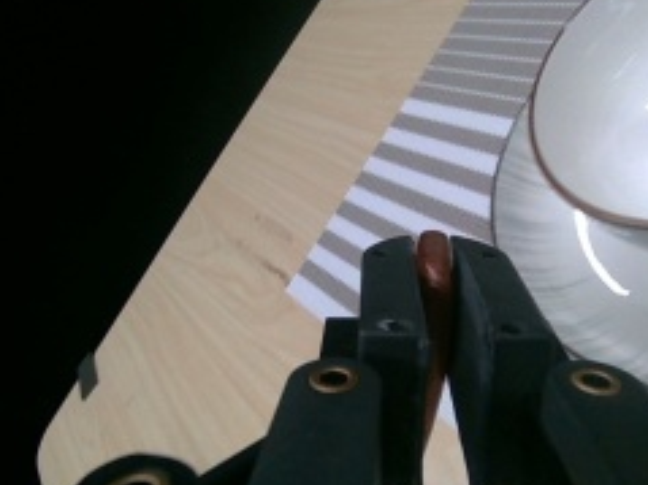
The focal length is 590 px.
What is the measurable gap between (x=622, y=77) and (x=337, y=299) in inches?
7.75

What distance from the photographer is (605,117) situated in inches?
8.01

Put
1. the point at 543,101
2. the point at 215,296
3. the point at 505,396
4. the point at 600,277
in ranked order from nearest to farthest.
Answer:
the point at 505,396
the point at 543,101
the point at 600,277
the point at 215,296

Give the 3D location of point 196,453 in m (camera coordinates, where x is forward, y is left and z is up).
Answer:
(0.379, 0.080, -0.133)

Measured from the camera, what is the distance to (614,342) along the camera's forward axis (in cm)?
20.4

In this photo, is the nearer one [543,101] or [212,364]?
[543,101]

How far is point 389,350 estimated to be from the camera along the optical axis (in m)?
0.076

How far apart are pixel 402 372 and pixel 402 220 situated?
0.266m

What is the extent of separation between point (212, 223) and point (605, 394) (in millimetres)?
455

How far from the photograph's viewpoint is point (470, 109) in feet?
1.110

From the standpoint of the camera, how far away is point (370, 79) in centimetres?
42.8

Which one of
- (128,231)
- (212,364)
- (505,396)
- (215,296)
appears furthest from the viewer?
(128,231)

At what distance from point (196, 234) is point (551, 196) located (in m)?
0.332

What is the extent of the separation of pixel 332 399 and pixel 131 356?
1.525 ft

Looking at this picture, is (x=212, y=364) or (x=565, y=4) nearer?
(x=565, y=4)

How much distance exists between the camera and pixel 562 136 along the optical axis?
0.651 ft

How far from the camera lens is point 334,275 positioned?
360mm

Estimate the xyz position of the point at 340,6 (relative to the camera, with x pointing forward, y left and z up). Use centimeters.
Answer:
(51.1, -1.5, 20.5)

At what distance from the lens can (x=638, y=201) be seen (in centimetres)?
17.6

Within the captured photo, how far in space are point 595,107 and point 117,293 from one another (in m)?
0.989

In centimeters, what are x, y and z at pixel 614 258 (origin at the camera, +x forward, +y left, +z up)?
(22.9, -11.7, -0.7)

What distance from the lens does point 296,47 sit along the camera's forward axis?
53.5 cm

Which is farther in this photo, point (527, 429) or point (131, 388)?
point (131, 388)
